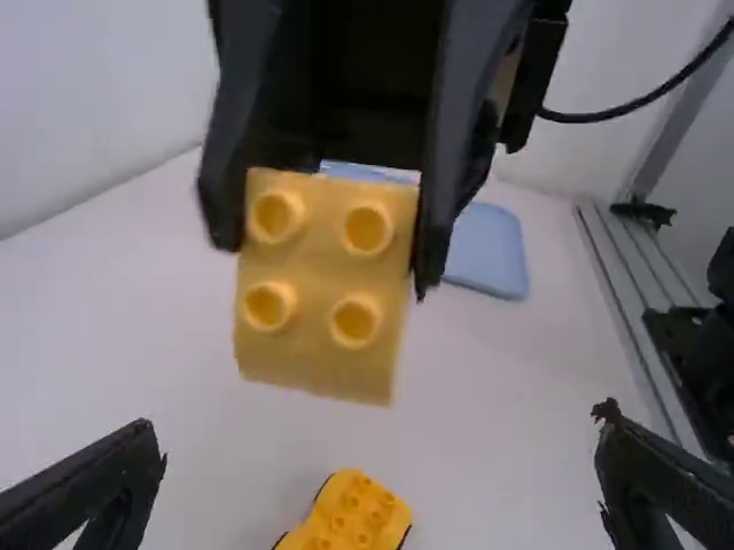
<question>What's the depth to the yellow studded plastic block located at 322,300?</question>
<answer>About 3.0 inches</answer>
<question>What's the depth to the spot at pixel 548,486?</question>
<answer>About 13.7 inches</answer>
<question>What's the depth to the spot at pixel 98,307?</question>
<answer>About 15.7 inches</answer>
<question>What's the depth to the spot at pixel 312,507?</question>
<answer>About 10.8 inches</answer>
<question>What's the depth to the spot at pixel 190,203?</question>
<answer>About 23.2 inches</answer>
<question>What's the depth to the spot at pixel 288,94?</question>
<answer>About 4.1 inches</answer>
